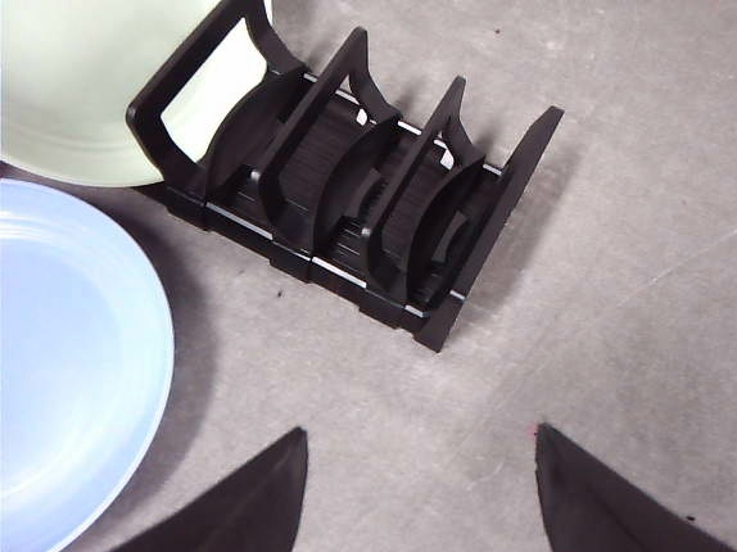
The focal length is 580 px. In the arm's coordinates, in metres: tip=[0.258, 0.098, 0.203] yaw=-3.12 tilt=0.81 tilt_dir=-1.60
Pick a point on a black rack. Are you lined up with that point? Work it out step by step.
Black rack: at (380, 211)
Going straight down, the gripper lands at: (398, 520)
Error right in the picture ≈ -0.013 m
Error up in the picture ≈ 0.123 m
Picture right, in the arm's axes = (cos(yaw), sin(yaw)) = (cos(-3.12), sin(-3.12)) = (-1.000, -0.022)
Picture up, in the arm's axes = (-sin(yaw), cos(yaw)) = (0.022, -1.000)
Move = error right × picture right + error up × picture up = -0.013 × (-1.000, -0.022) + 0.123 × (0.022, -1.000) = (0.016, -0.123) m
Target = tip + move = (0.258, 0.098) + (0.016, -0.123) = (0.274, -0.025) m
Distance to move = √(0.016² + (-0.123)²) = 0.124 m
Lined up (within 0.02 m)? 0.124 ≥ 0.02, so no
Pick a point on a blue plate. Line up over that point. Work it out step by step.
Blue plate: at (86, 336)
Going straight down, the gripper lands at: (398, 520)
Error right in the picture ≈ -0.159 m
Error up in the picture ≈ 0.083 m
Picture right, in the arm's axes = (cos(yaw), sin(yaw)) = (cos(-3.12), sin(-3.12)) = (-1.000, -0.022)
Picture up, in the arm's axes = (-sin(yaw), cos(yaw)) = (0.022, -1.000)
Move = error right × picture right + error up × picture up = -0.159 × (-1.000, -0.022) + 0.083 × (0.022, -1.000) = (0.161, -0.080) m
Target = tip + move = (0.258, 0.098) + (0.161, -0.080) = (0.419, 0.018) m
Distance to move = √(0.161² + (-0.080)²) = 0.180 m
Lined up before the move (within 0.02 m)? 0.180 ≥ 0.02, so no
